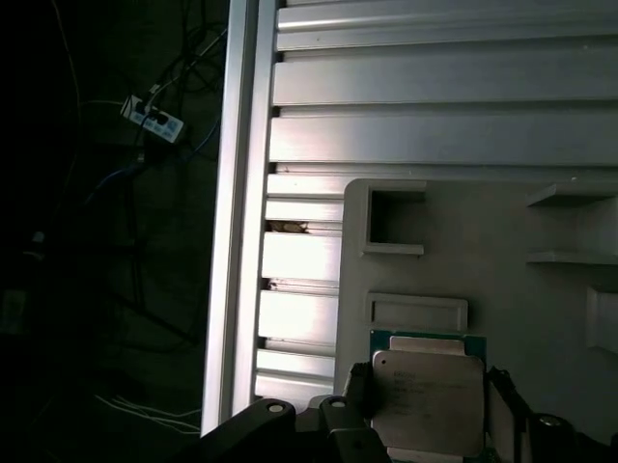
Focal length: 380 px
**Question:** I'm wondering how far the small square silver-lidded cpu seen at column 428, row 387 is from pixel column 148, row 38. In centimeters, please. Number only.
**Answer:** 124.5

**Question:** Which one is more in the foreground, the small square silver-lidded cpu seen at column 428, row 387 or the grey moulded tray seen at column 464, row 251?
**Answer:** small square silver-lidded cpu

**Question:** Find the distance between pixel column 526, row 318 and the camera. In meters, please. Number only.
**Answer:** 0.200

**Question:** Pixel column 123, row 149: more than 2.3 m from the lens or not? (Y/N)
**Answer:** N

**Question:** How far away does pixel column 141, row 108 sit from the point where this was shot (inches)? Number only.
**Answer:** 41.4

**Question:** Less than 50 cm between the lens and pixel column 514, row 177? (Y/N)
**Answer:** Y

